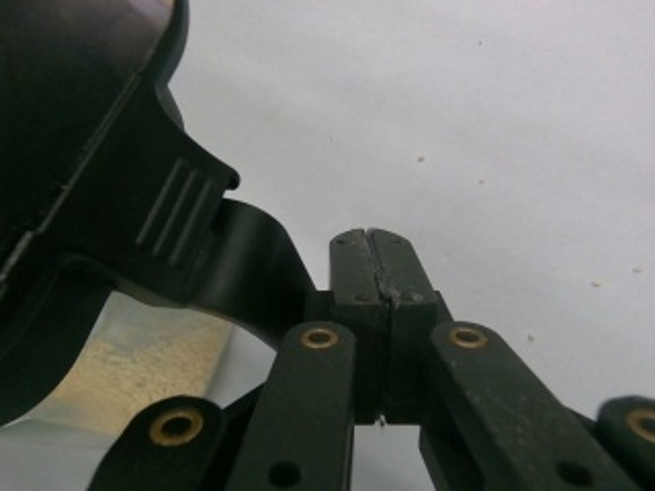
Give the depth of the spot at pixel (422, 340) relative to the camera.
7.6 centimeters
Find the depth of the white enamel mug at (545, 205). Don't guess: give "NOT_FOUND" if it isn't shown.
NOT_FOUND
